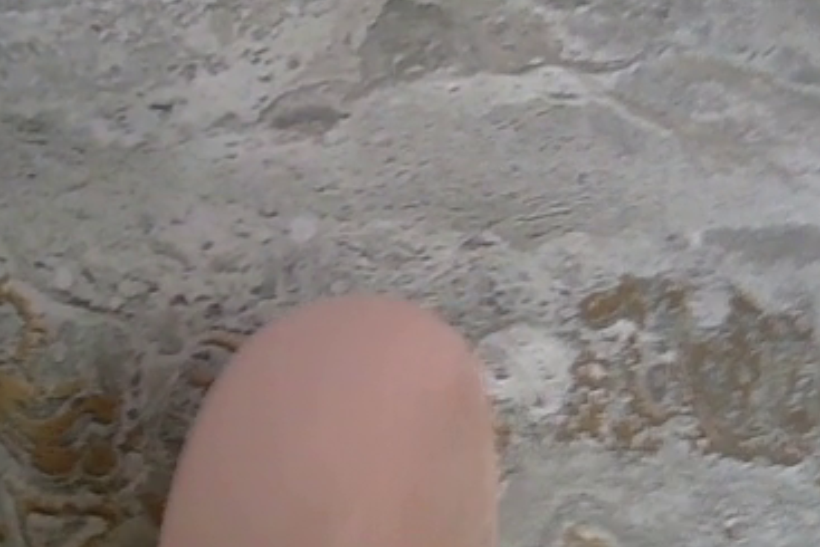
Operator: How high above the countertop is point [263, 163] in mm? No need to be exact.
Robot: Its height is 0 millimetres.
